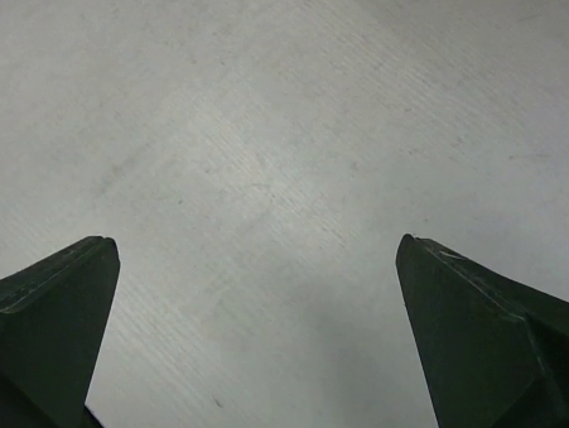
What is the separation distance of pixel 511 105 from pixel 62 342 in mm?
305

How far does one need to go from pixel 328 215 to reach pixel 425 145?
0.08m

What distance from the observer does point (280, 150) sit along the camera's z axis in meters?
0.32

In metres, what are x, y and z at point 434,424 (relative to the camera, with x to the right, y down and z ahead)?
(0.084, 0.117, 0.290)

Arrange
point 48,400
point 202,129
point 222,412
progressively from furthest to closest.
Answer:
point 202,129 > point 222,412 > point 48,400

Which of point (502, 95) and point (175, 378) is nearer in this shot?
point (175, 378)

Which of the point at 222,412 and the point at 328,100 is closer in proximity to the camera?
the point at 222,412

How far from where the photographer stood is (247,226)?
1.011 feet

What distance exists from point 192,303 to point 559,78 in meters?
0.28

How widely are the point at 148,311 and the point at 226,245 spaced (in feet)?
0.20

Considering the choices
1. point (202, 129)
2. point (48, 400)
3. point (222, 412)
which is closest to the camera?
point (48, 400)

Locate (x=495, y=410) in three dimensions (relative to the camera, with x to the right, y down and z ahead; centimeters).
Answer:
(3.9, 3.6, 9.6)

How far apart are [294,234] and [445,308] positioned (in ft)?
0.63

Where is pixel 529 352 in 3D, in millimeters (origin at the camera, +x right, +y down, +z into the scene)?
(40, 22, 84)

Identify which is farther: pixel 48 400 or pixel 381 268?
pixel 381 268

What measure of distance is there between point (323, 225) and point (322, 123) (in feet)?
0.22

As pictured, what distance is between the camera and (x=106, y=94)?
1.059 ft

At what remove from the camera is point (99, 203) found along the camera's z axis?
310 millimetres

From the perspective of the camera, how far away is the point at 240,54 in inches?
12.92

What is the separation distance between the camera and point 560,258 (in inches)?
12.06

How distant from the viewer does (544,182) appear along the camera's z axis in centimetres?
31.4

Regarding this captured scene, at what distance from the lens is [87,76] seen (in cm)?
32.5

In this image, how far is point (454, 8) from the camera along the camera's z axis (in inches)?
13.19
